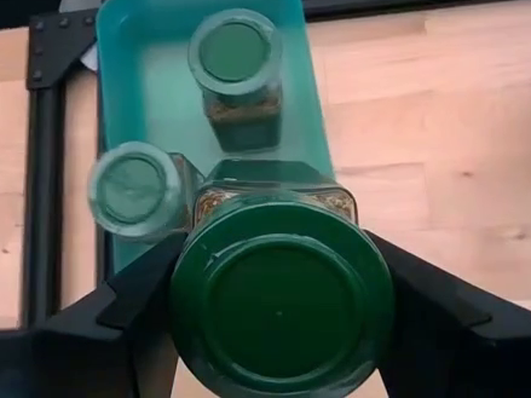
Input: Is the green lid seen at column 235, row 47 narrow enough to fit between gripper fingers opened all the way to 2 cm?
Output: no
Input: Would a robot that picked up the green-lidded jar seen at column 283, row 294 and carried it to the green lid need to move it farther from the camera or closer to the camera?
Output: farther
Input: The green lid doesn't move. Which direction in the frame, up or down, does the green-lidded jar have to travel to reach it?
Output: up
